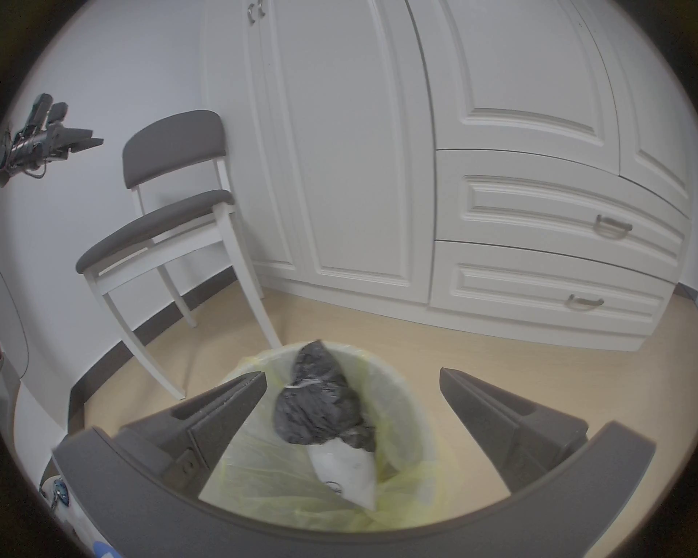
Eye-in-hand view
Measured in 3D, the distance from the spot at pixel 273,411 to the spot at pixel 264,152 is 619 mm.
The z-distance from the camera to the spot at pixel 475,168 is 272 mm.
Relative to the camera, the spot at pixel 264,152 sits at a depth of 465 mm.
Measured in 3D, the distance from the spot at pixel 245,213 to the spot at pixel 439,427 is 860 mm.
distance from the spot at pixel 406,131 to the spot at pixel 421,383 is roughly 526 mm
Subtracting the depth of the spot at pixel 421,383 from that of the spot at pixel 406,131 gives -79 mm.
